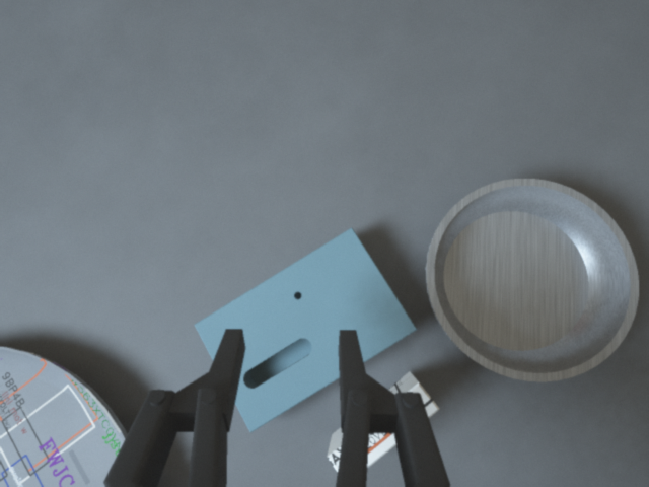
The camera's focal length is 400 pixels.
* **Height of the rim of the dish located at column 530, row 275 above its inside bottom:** 1.9 cm
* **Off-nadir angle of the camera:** 11 deg
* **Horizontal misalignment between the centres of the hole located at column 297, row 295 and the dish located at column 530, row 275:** 11.3 cm
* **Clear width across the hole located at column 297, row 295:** 0.4 cm
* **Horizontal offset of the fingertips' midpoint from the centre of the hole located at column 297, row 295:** 1.9 cm
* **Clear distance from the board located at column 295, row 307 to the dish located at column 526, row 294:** 1.1 cm
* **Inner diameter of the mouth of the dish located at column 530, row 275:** 9.0 cm
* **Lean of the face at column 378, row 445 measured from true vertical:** 90 deg
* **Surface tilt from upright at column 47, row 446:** 90 deg
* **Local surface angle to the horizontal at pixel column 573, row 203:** 79 deg
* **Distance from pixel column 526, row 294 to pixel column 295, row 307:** 12.0 cm
